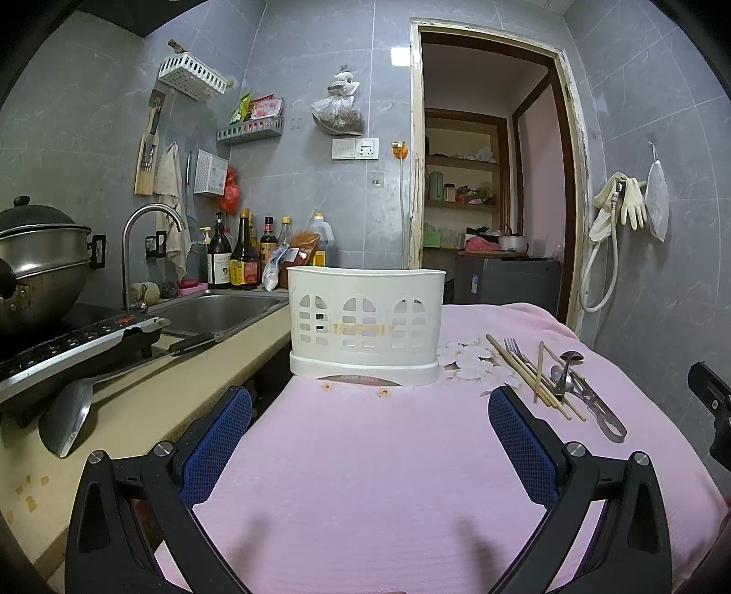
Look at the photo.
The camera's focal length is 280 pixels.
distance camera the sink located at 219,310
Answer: around 79.4 centimeters
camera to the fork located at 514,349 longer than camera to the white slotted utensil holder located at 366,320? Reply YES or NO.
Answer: YES
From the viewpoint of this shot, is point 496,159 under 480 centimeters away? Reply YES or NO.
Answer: YES
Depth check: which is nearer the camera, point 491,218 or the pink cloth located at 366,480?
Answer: the pink cloth located at 366,480
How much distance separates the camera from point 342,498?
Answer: around 15.3 centimeters
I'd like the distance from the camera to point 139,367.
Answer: around 27.9 centimeters
